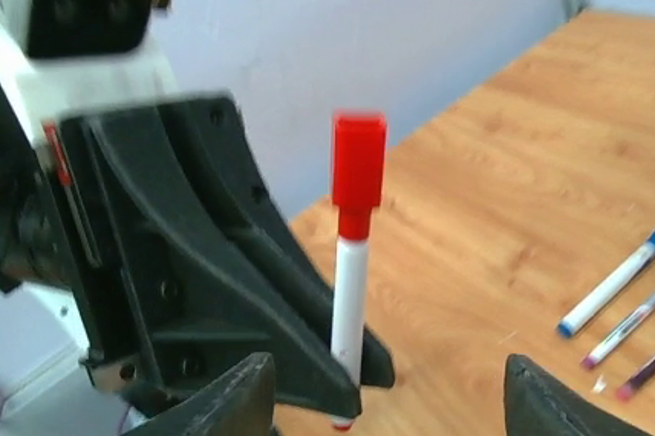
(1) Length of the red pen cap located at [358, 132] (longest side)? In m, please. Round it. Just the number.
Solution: 0.03
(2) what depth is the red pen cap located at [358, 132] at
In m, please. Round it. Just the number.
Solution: 0.14
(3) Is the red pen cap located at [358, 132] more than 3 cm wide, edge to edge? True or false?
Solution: False
